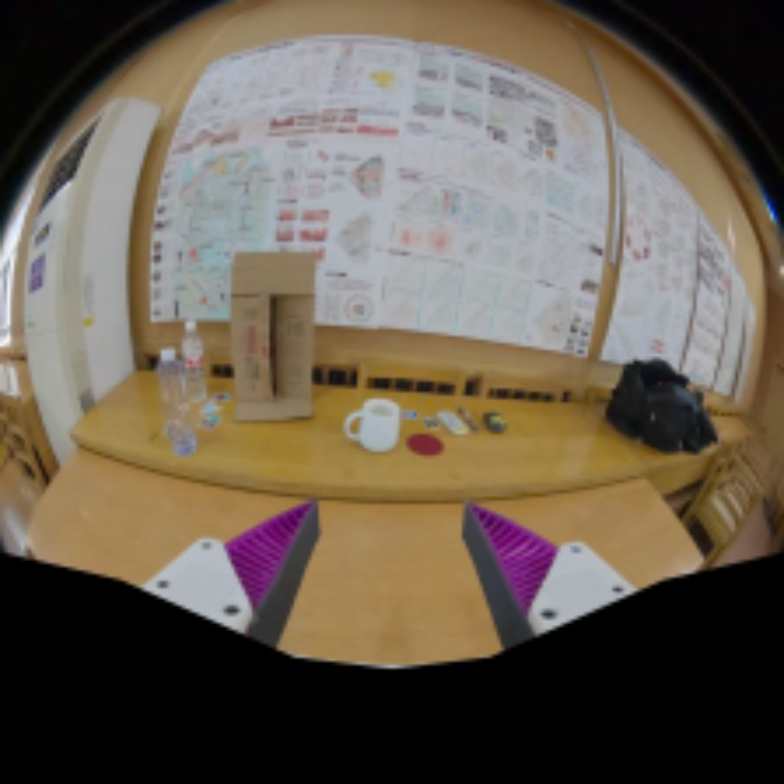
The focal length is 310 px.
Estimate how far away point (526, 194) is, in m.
0.777
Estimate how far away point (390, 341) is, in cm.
97.7
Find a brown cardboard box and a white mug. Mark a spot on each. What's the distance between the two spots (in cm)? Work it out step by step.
Brown cardboard box: at (274, 295), depth ~ 72.0 cm
White mug: at (379, 428), depth ~ 65.3 cm
Offset in the image plane ~ 42.5 cm
Depth offset = 72.0 - 65.3 = 6.7 cm
Straight-line distance = sqrt(offset in the image plane**2 + depth offset**2) = sqrt(42.5**2 + 6.7**2) = 43.0 cm
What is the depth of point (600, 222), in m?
0.816
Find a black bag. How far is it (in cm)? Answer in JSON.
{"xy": [652, 404], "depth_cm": 74.7}
